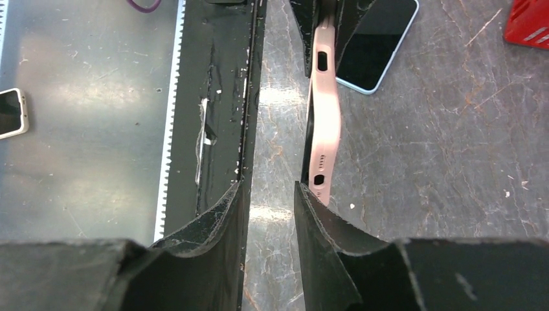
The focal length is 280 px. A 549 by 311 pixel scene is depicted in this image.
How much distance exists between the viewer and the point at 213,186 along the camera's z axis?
43.3 centimetres

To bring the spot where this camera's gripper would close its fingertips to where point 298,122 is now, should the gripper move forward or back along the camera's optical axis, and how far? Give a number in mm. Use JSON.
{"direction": "forward", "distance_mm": 270}

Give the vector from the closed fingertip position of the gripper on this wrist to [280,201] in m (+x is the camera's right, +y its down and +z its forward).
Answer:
(0.012, 0.050, 0.268)

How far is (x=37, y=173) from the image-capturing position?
48.1 cm

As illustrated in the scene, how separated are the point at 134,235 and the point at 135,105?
0.213m

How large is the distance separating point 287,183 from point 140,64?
314 millimetres

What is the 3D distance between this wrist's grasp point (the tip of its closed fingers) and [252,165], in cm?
28.0

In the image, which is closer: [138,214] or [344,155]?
[344,155]

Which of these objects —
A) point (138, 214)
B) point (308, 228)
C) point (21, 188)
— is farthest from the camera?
point (21, 188)

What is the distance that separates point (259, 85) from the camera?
0.433 m

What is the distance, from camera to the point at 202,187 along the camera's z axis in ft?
1.429

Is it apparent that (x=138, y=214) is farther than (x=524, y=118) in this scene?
Yes

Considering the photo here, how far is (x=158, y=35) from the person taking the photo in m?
0.461

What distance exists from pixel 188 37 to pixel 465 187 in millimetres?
472

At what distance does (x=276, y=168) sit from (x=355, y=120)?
0.443 feet

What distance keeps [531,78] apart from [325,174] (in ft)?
1.355

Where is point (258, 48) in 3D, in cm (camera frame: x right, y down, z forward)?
(-2.3, -16.9, 43.6)

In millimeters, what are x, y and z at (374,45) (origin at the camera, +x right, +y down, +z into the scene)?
(145, -159, 399)

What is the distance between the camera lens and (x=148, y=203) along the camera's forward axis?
44.7cm

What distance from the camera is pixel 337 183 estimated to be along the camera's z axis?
1.330 feet

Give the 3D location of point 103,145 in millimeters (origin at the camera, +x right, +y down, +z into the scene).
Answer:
(-284, -18, 464)

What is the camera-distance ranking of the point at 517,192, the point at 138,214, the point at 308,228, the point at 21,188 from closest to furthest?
the point at 308,228 < the point at 517,192 < the point at 138,214 < the point at 21,188

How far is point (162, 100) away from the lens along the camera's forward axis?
453 millimetres

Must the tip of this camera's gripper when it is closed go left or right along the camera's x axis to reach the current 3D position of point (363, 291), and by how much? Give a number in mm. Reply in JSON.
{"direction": "right", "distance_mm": 17}

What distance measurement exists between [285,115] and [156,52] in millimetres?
241

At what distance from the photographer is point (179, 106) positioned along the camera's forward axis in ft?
1.468
